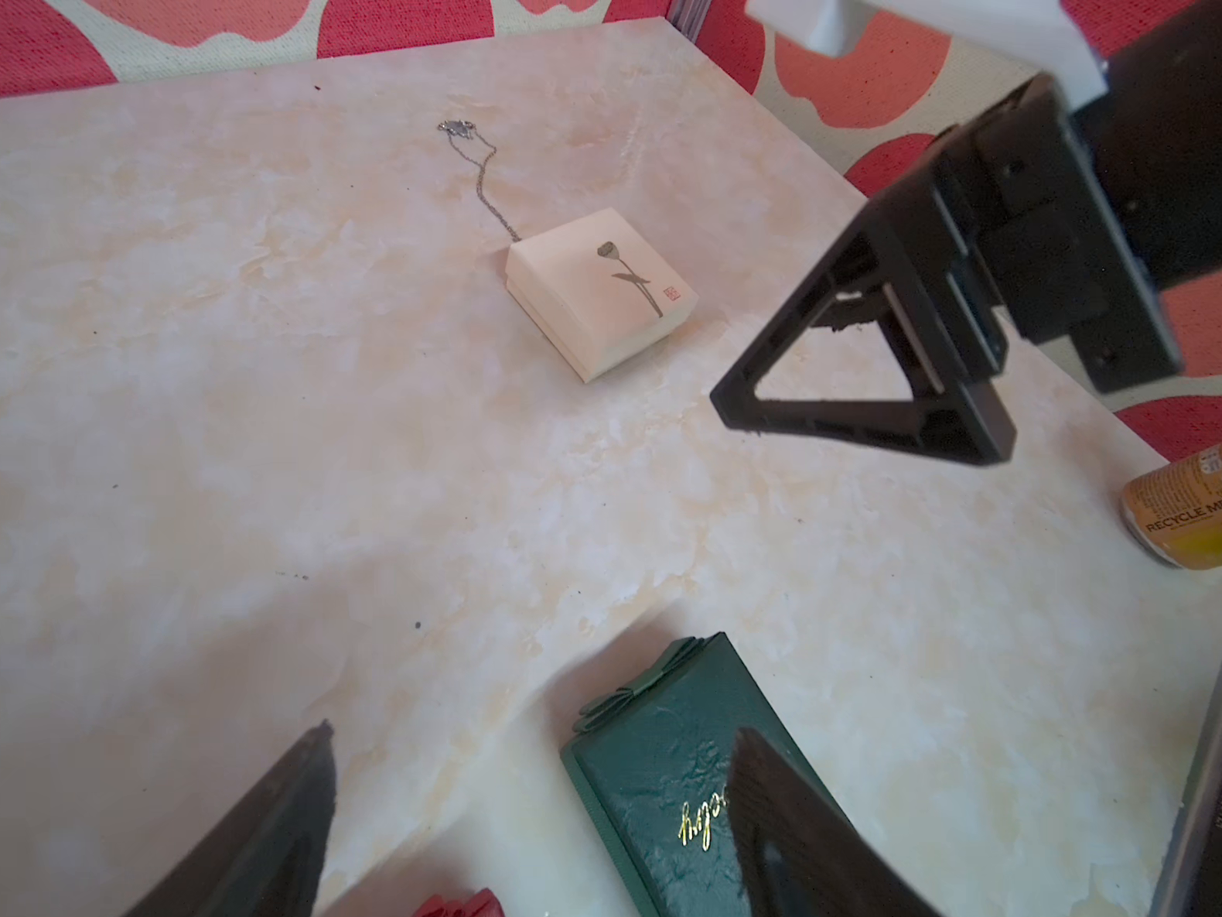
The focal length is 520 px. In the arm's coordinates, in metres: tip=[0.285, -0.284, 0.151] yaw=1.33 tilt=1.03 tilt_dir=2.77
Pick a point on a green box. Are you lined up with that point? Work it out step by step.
Green box: pixel (678, 795)
Spot straight below the gripper: (460, 771)
Gap right in the image ~ 0.078 m
Gap up in the image ~ -0.008 m
Image right, in the arm's axes = (cos(yaw), sin(yaw)) = (cos(1.33), sin(1.33)) = (0.238, 0.971)
Image up, in the arm's axes = (-sin(yaw), cos(yaw)) = (-0.971, 0.238)
Move = gap right * image right + gap up * image up = 0.078 * (0.238, 0.971) + (-0.008) * (-0.971, 0.238) = (0.026, 0.074) m
Target = tip + move = (0.285, -0.284) + (0.026, 0.074) = (0.311, -0.210) m
Distance to move = sqrt(0.026**2 + 0.074**2) = 0.078 m
Lined up (within 0.02 m)? 0.078 >= 0.02, so no
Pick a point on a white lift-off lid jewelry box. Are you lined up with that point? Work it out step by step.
White lift-off lid jewelry box: pixel (598, 292)
Spot straight below the gripper: (460, 771)
Gap right in the image ~ 0.061 m
Gap up in the image ~ 0.232 m
Image right, in the arm's axes = (cos(yaw), sin(yaw)) = (cos(1.33), sin(1.33)) = (0.238, 0.971)
Image up, in the arm's axes = (-sin(yaw), cos(yaw)) = (-0.971, 0.238)
Move = gap right * image right + gap up * image up = 0.061 * (0.238, 0.971) + 0.232 * (-0.971, 0.238) = (-0.211, 0.114) m
Target = tip + move = (0.285, -0.284) + (-0.211, 0.114) = (0.074, -0.170) m
Distance to move = sqrt((-0.211)**2 + 0.114**2) = 0.240 m
Lined up (within 0.02 m)? 0.240 >= 0.02, so no
